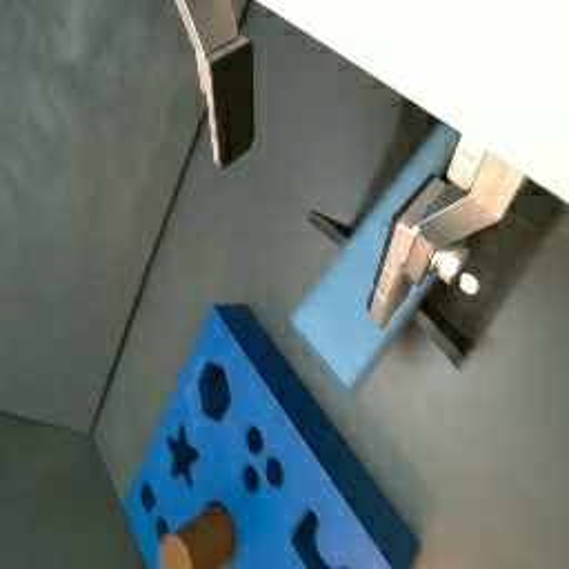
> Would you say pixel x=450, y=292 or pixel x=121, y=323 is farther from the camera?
pixel x=121, y=323
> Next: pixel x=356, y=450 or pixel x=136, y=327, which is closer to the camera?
pixel x=356, y=450
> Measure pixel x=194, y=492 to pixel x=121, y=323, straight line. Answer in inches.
9
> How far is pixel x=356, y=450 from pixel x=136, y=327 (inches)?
13
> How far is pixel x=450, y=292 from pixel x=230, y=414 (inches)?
8
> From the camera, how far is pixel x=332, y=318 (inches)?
8
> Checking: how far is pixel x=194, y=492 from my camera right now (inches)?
13
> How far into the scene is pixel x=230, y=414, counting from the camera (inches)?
12
